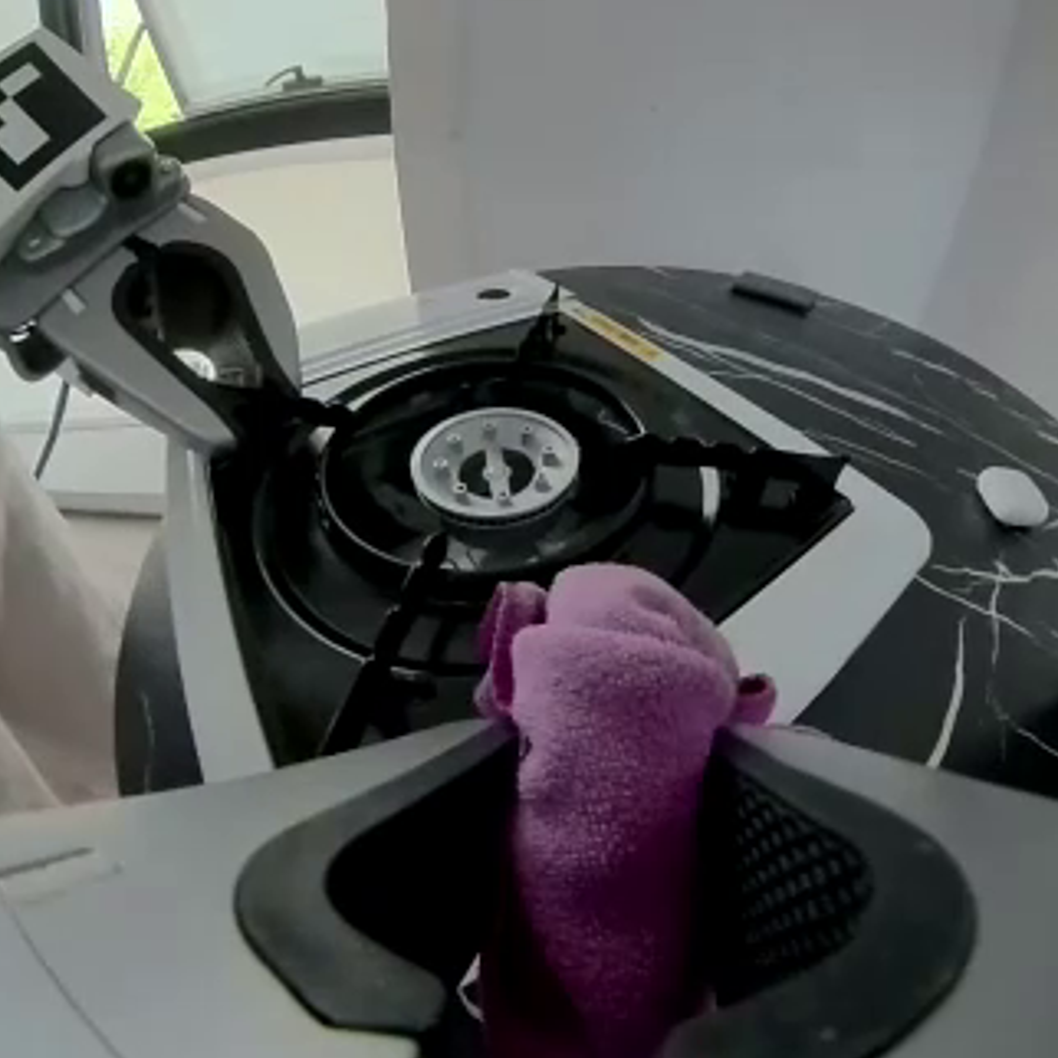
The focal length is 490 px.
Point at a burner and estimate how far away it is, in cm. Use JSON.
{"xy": [484, 468], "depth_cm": 20.5}
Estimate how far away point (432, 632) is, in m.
0.14
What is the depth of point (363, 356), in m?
0.25
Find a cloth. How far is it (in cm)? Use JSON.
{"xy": [616, 681], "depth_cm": 8.7}
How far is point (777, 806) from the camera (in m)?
0.07
